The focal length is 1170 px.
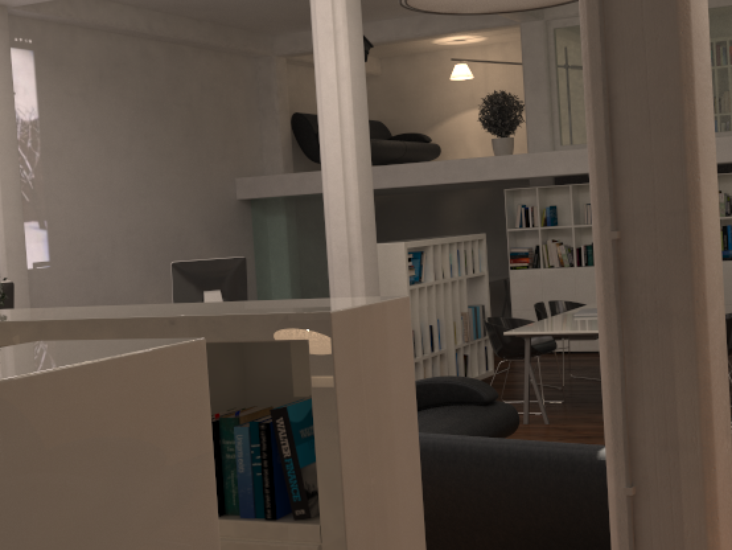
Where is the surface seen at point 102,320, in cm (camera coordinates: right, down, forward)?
(-85, 15, 388)

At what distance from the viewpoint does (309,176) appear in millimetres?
18477

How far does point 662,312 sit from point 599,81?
880 millimetres

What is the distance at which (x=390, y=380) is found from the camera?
150 inches

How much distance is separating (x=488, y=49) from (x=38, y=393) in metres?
20.4

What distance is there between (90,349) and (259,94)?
17.4 metres

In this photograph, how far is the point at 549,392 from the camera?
13801mm

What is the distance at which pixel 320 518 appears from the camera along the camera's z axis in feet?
11.6

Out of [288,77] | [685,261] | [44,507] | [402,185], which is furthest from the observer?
[288,77]

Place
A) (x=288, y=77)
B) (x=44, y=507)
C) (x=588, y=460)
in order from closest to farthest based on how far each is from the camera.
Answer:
(x=44, y=507) → (x=588, y=460) → (x=288, y=77)

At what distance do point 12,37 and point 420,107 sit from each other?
9599 millimetres

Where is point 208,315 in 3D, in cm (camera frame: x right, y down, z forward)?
(-49, 12, 369)

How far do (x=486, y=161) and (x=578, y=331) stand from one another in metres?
6.06

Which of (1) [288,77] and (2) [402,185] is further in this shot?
(1) [288,77]

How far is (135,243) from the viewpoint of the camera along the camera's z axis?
16886 millimetres

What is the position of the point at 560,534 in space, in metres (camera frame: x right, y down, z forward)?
(0.86, 1.14, 5.13)

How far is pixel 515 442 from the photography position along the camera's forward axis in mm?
5298

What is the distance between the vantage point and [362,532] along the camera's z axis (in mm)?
3604

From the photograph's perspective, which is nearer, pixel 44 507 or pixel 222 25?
pixel 44 507

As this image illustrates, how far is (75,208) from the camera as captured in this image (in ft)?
51.9

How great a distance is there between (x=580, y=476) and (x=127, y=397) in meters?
2.82

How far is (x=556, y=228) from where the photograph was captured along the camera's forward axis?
17101 millimetres

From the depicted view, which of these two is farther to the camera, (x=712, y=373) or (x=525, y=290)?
(x=525, y=290)
